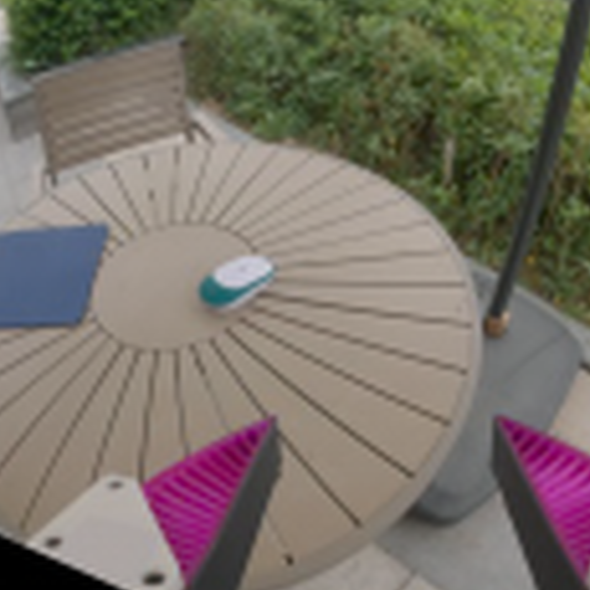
<question>If you stretched a string from pixel x=100, y=212 straight to the round table @ x=202, y=377, how long would it be? Give it in inches. No need to be exact. Return JSON.</question>
<answer>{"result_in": 15}</answer>
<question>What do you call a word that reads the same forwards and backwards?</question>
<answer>It is called a palindrome.</answer>
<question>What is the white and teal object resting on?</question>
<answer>It is resting on the round table, near its middle.</answer>
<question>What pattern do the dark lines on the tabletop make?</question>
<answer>They spread outward from a plain central circle like the rays of a sun.</answer>
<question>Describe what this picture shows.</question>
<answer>A gripper with magenta ribbed fingers reaches toward a round outdoor table holding a small two-tone object and a flat blue item, with a chair, a dark pole and green bushes around it.</answer>
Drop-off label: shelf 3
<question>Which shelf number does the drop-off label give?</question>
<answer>Shelf 3</answer>
<question>The round table @ x=202, y=377 — depth? Give it in inches. No need to be exact. Return JSON.</question>
<answer>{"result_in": 19}</answer>
